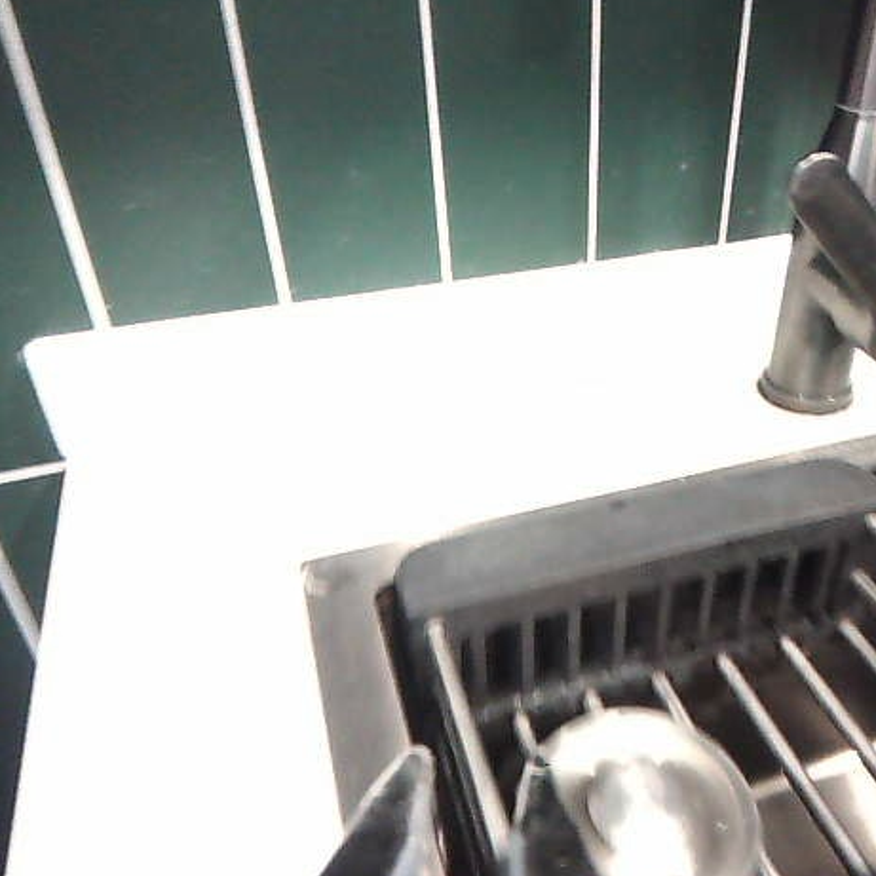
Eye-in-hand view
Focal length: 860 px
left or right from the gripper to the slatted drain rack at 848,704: right
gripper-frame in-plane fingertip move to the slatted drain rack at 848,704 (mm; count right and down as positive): [133, 205]
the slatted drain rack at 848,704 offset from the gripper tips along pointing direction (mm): 213
